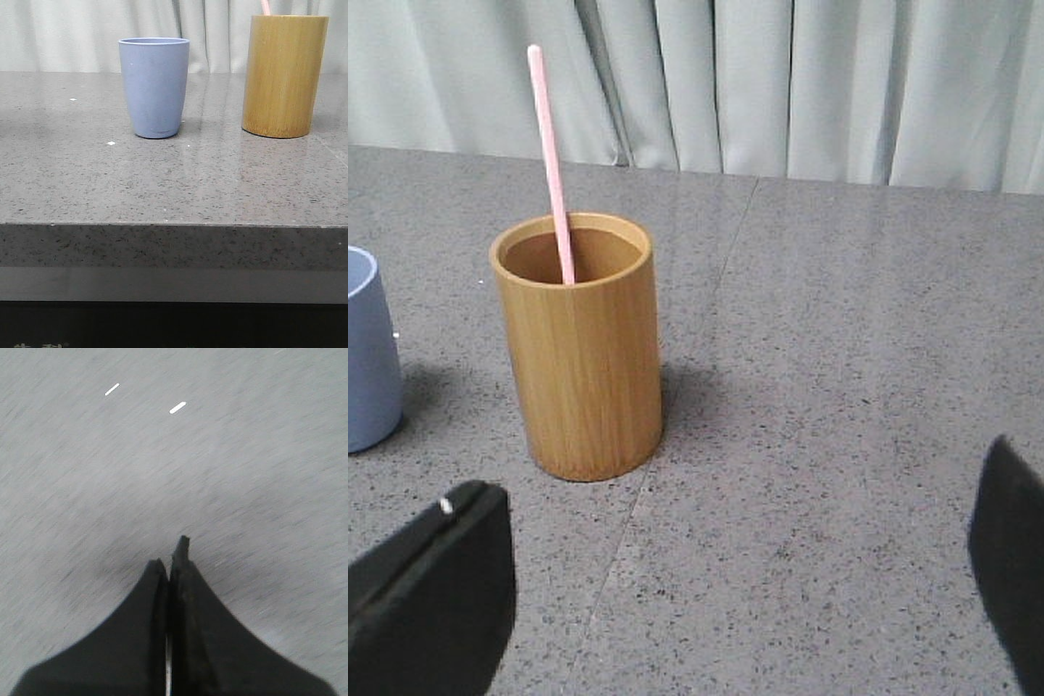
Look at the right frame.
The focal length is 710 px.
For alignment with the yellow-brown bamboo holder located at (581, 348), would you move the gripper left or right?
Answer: left
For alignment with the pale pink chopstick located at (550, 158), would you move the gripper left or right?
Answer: left
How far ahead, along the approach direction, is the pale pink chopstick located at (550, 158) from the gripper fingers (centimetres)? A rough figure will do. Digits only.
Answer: 28
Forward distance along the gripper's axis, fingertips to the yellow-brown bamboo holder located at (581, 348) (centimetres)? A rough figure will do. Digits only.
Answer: 23
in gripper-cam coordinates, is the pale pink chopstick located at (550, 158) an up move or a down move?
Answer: up
